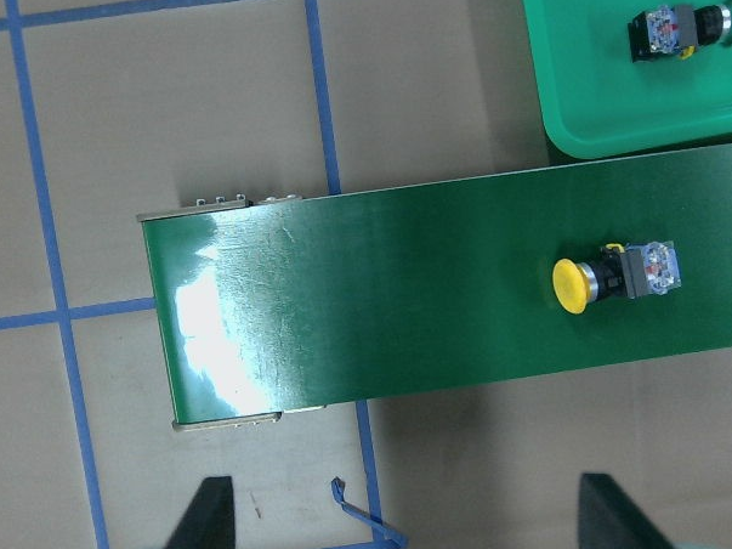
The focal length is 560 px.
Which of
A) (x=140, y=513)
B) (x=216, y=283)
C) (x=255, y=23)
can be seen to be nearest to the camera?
(x=216, y=283)

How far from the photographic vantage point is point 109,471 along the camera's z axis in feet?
1.59

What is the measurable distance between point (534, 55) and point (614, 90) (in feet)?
0.28

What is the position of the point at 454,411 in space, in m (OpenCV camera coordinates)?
(0.077, 0.118, 0.485)

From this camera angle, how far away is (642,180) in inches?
15.72

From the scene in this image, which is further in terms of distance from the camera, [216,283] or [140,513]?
[140,513]

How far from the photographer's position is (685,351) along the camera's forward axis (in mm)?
411

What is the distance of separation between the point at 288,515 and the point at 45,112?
395 mm

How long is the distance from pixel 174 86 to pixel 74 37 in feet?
0.29

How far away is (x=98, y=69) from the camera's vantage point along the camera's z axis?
0.46 meters

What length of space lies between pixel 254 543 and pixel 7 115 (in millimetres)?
415

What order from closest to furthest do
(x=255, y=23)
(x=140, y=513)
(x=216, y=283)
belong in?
1. (x=216, y=283)
2. (x=255, y=23)
3. (x=140, y=513)

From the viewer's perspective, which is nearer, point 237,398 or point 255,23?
point 237,398

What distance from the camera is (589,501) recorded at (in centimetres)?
13.8

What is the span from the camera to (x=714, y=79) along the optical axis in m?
0.47

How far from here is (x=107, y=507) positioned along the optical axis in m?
0.49

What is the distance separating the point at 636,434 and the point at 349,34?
42.1cm

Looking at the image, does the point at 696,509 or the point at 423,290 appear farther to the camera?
the point at 696,509

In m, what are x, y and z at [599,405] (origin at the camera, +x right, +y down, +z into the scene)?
(0.203, 0.114, 0.488)

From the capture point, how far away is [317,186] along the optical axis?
46.8 centimetres

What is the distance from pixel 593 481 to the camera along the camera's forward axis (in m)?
0.14

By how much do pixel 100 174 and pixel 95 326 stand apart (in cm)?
12.7

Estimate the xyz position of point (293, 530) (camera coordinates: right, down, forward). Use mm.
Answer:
(-64, 224, 491)
